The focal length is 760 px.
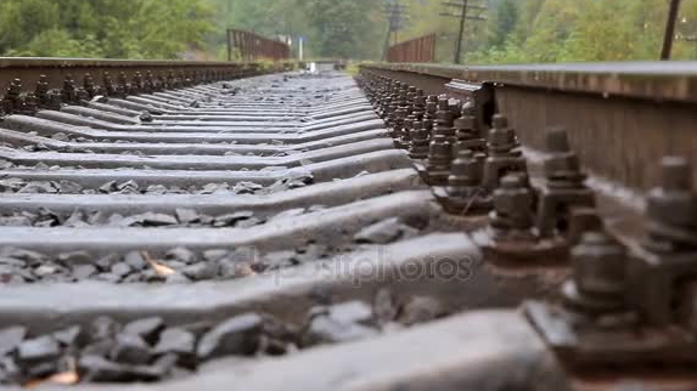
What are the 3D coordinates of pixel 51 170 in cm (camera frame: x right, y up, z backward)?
(-141, 12, -361)

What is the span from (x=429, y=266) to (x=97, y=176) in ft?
6.93

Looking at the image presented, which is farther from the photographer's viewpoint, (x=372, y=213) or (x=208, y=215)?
(x=208, y=215)

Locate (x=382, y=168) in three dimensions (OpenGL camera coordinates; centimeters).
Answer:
(15, 12, -333)

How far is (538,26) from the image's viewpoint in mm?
56831

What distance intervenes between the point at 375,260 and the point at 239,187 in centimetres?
158

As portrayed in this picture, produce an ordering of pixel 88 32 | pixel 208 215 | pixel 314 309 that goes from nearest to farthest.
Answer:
pixel 314 309 → pixel 208 215 → pixel 88 32

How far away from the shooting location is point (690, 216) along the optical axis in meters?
1.11

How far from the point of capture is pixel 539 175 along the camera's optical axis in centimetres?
203

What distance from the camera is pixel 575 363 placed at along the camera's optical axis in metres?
1.13

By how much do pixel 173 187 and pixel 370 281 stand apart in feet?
6.08

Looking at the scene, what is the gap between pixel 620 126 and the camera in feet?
5.22

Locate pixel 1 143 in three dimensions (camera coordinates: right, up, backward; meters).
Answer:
(-1.91, 0.28, -4.17)

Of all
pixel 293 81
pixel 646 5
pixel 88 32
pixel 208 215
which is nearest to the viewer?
pixel 208 215

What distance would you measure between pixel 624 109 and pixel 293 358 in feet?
2.81

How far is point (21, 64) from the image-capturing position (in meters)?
5.45

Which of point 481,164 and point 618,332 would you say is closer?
point 618,332

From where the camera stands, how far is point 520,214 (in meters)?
1.66

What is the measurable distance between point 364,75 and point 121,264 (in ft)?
40.8

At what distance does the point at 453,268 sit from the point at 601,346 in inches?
24.4

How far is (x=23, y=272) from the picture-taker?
2.05m

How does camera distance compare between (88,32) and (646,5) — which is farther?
(646,5)

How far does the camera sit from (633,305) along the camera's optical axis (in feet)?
4.03
